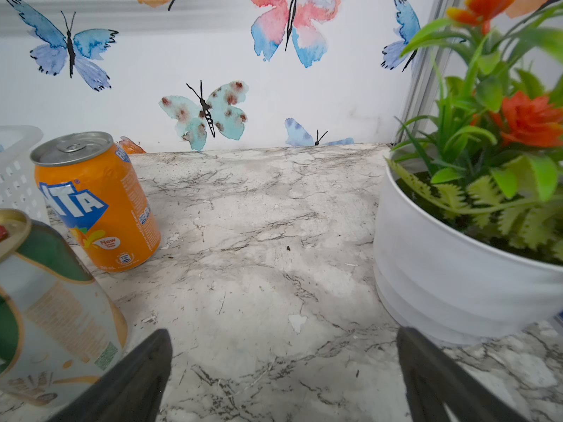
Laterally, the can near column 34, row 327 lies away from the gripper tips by 124 mm left.
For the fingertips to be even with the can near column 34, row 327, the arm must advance 18 mm.
